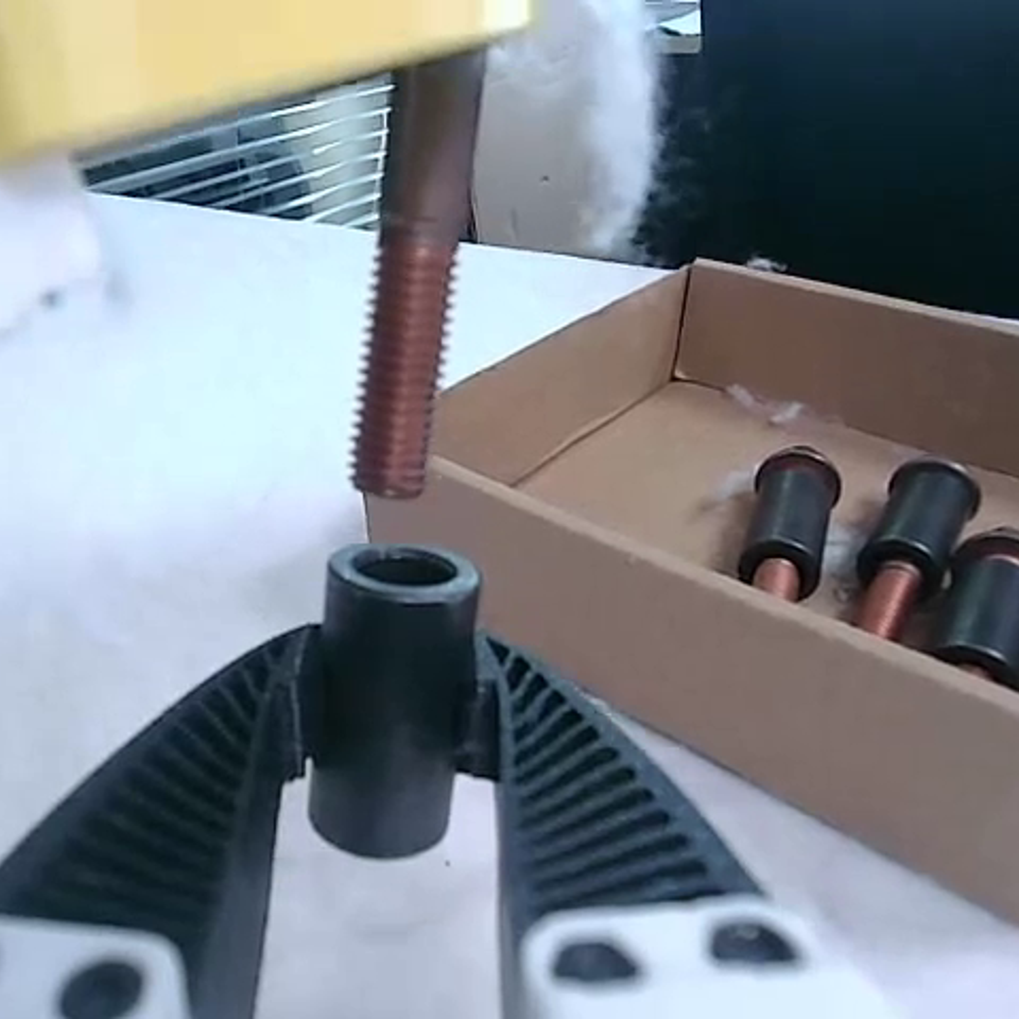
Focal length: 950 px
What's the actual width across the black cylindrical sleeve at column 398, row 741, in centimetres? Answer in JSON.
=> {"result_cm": 1.9}
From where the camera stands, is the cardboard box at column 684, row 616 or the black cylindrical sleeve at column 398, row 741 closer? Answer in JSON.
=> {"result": "black cylindrical sleeve"}
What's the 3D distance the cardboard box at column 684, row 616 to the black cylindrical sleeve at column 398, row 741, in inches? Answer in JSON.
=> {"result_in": 2.9}
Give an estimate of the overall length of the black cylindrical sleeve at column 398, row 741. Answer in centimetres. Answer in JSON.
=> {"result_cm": 4.2}
